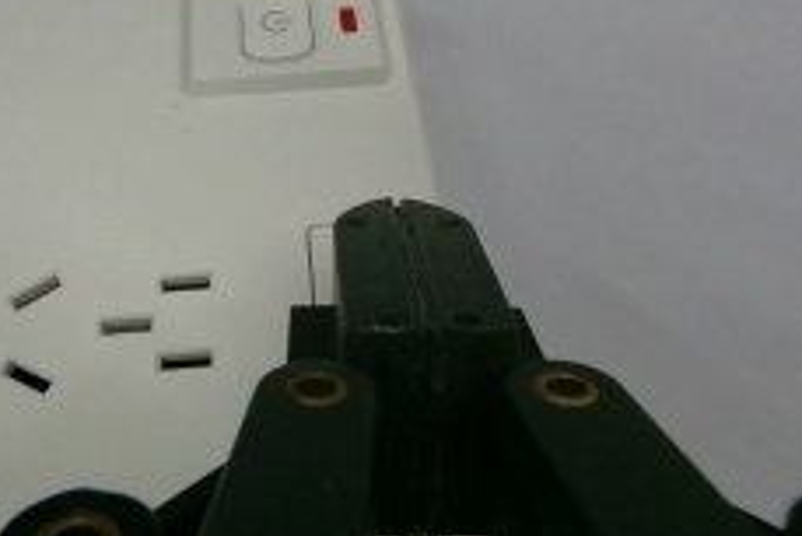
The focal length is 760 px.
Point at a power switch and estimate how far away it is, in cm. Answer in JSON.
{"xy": [274, 12], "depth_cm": 14.4}
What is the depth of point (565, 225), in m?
0.152
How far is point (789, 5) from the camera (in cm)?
18.4
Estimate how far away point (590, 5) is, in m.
0.184
